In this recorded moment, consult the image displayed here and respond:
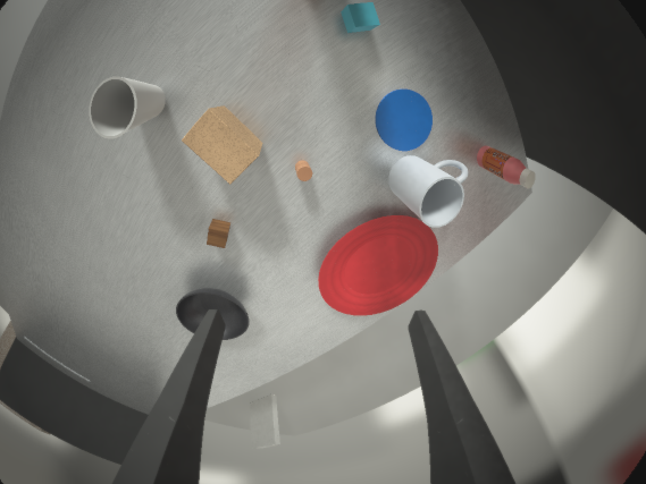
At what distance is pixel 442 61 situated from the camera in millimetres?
270

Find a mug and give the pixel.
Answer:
(417,181)

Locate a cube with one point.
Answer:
[360, 17]

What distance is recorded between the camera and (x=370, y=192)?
1.244ft

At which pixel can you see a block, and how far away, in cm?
(218, 234), 33.8 cm

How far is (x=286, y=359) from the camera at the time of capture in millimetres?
617

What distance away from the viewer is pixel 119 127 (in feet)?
0.631

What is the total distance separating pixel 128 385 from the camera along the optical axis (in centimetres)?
65.0

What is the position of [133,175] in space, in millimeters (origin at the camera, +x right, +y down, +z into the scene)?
(-289, -104, 284)

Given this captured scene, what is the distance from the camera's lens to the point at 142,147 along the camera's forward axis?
267 mm

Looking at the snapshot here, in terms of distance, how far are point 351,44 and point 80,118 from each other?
1.383 ft

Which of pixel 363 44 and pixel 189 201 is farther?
pixel 189 201

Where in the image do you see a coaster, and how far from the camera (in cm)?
(403, 119), 31.5 cm

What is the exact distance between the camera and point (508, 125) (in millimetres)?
341

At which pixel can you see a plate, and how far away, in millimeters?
(378, 265), 466 millimeters

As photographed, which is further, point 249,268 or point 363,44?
point 249,268

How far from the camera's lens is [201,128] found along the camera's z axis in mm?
210

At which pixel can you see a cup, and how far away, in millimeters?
[119,105], 194 millimeters

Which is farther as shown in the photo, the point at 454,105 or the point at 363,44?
the point at 454,105

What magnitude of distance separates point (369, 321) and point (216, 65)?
0.598 metres

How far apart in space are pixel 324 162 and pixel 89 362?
1083mm

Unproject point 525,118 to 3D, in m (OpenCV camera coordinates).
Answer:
(0.513, -0.311, 0.409)

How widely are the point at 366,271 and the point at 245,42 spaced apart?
0.434m
